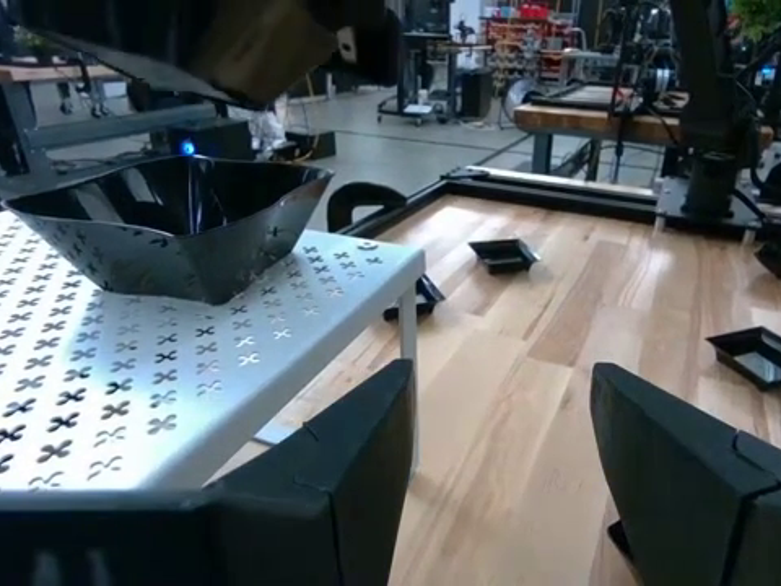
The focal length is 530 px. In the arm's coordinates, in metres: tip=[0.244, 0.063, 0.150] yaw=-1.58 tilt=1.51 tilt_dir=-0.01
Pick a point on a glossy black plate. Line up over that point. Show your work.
Glossy black plate: at (171, 209)
Spot straight below the gripper: below the picture
Gap right in the picture ≈ -0.142 m
Gap up in the picture ≈ 0.138 m
Picture right, in the arm's axes = (cos(yaw), sin(yaw)) = (cos(-1.58), sin(-1.58)) = (-0.009, -1.000)
Picture up, in the arm's axes = (-sin(yaw), cos(yaw)) = (1.000, -0.009)
Move = gap right · picture right + gap up · picture up = -0.142 · (-0.009, -1.000) + 0.138 · (1.000, -0.009) = (0.139, 0.141) m
Goal = tip + move = (0.244, 0.063) + (0.139, 0.141) = (0.383, 0.204) m
Distance to move = √(0.139² + 0.141²) = 0.198 m
Lined up before moving (within 0.02 m)? 0.198 ≥ 0.02, so no
